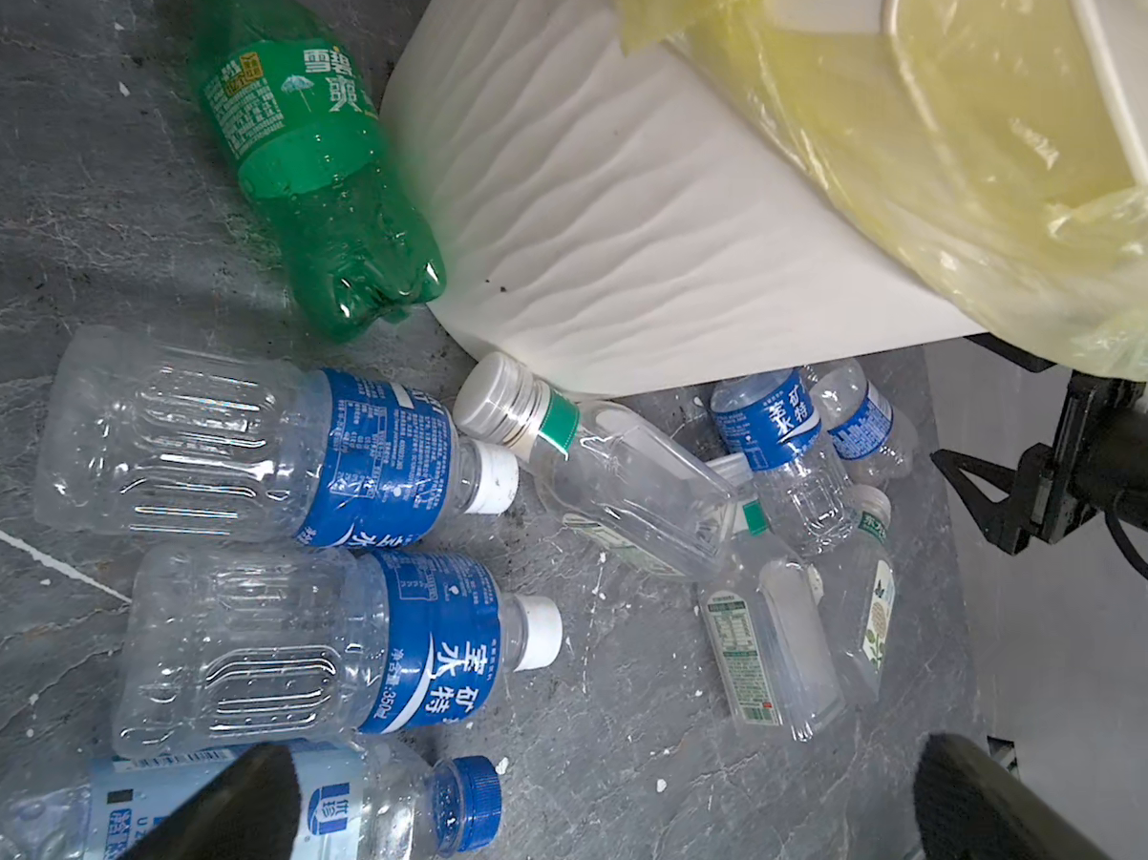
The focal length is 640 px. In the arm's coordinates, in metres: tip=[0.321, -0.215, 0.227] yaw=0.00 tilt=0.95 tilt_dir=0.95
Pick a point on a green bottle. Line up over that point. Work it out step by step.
Green bottle: pixel (308, 160)
Going straight down, the gripper lands at: (299, 684)
Offset right in the image ≈ -0.018 m
Offset up in the image ≈ 0.174 m
Image right, in the arm's axes = (cos(yaw), sin(yaw)) = (cos(0.00), sin(0.00)) = (1.000, 0.000)
Image up, in the arm's axes = (-sin(yaw), cos(yaw)) = (0.000, 1.000)
Move = offset right × image right + offset up × image up = -0.018 × (1.000, 0.000) + 0.174 × (0.000, 1.000) = (-0.018, 0.174) m
New position = tip + move = (0.321, -0.215) + (-0.018, 0.174) = (0.303, -0.041) m
Distance to move = √((-0.018)² + 0.174²) = 0.175 m
Lined up to begin with (within 0.02 m)? 0.175 ≥ 0.02, so no
